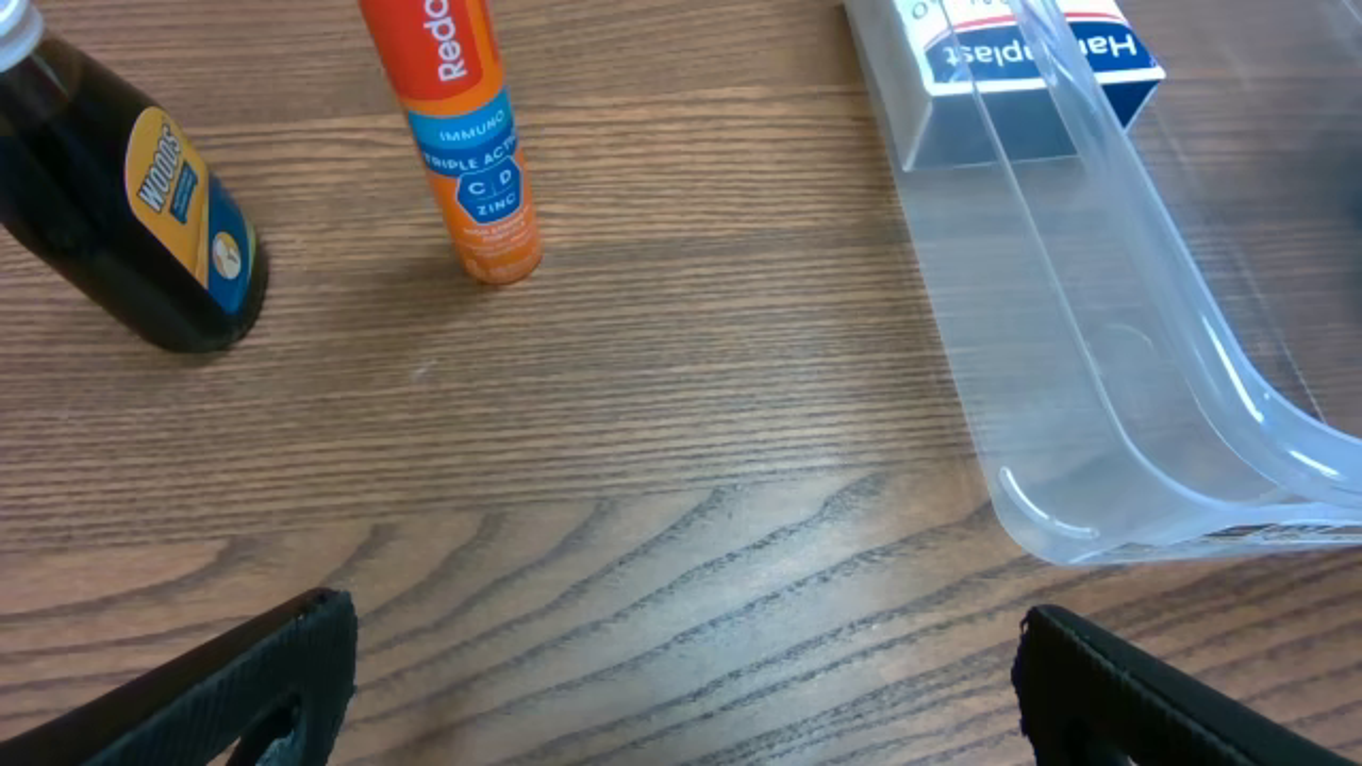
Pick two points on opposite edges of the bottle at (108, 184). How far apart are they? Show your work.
True size ≈ 4.6 cm
Edges: (47, 261), (165, 115)
Size in pixels = √((165 - 47)² + (261 - 115)²) = 188 px
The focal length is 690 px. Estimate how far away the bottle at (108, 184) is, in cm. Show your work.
Distance = focal length × true size / size in pixels = 690 × 4.6 / 188 = 16.9 cm
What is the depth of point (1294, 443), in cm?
11.6
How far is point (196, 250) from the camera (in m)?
0.187
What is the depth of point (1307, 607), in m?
0.187
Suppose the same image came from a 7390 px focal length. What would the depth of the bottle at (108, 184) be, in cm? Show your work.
Distance = focal length × true size / size in pixels = 7390 × 4.6 / 188 = 180.8 cm
